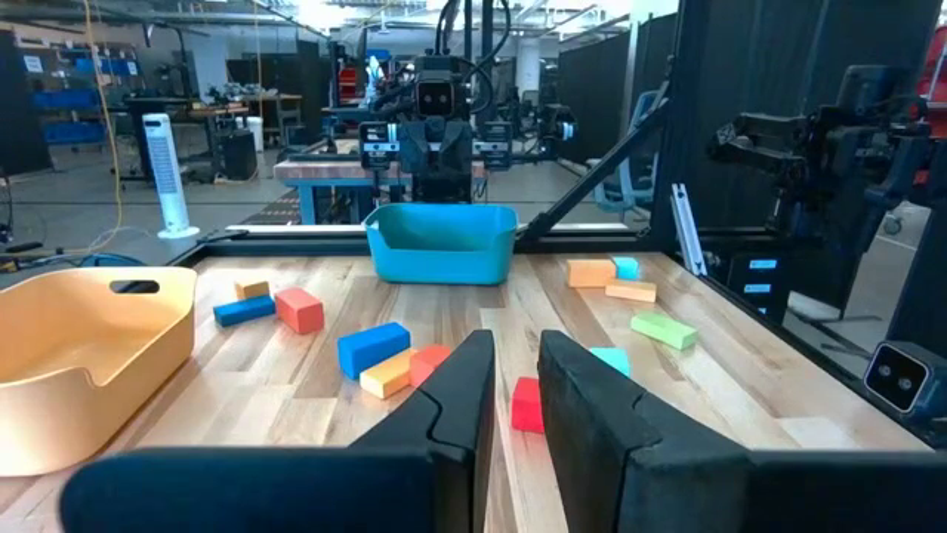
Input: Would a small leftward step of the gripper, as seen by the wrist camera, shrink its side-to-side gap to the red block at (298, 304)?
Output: yes
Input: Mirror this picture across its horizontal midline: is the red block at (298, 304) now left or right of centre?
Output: left
